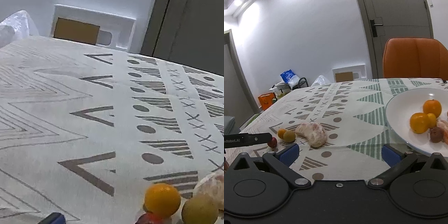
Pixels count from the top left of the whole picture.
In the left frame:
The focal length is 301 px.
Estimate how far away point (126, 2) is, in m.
1.501
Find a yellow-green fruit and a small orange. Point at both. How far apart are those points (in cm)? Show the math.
Yellow-green fruit: at (199, 212), depth ≈ 20.1 cm
Small orange: at (162, 200), depth ≈ 20.4 cm
Gap across the image ≈ 2.7 cm
Depth gap = 20.4 - 20.1 = 0.3 cm
Straight-line distance = √(gap across the image² + depth gap²) = √(2.7² + 0.3²) = 2.7 cm
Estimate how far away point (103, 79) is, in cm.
36.9
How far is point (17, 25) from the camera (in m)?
1.343
